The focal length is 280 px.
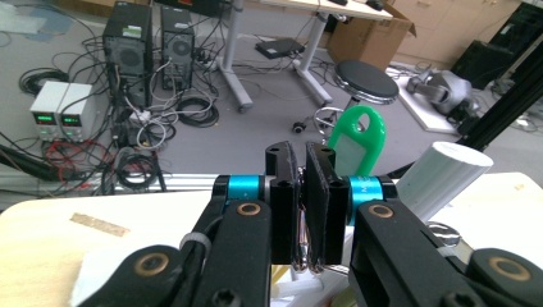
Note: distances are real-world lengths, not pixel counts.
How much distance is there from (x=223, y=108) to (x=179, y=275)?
1566 millimetres

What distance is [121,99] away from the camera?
129.0cm

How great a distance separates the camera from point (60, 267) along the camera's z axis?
0.283 m

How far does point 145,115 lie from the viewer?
1.324m

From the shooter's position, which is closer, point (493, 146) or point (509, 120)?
point (509, 120)

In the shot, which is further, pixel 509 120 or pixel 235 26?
pixel 235 26

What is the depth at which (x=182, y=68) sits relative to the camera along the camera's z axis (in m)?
1.476

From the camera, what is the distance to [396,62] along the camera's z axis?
9.032 ft

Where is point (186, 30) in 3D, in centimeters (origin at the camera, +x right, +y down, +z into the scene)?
(-42.4, -61.5, 137.5)

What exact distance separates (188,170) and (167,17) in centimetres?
83.4

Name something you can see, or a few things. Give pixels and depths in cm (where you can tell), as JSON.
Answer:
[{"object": "thin metal key ring", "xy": [306, 264]}, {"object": "round black stool", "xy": [366, 79], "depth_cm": 123.3}, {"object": "white ribbed cylinder", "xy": [445, 175], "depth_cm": 10.3}, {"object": "green plastic tag", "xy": [359, 149]}]

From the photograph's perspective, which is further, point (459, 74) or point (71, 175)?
point (459, 74)

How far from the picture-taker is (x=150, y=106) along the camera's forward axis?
1.399 metres

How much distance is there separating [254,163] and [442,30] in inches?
95.72

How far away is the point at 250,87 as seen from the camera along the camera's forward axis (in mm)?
1792

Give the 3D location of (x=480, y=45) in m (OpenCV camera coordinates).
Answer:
(1.937, -1.003, 2.552)

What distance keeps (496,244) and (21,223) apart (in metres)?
0.669

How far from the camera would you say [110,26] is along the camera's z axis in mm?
1189
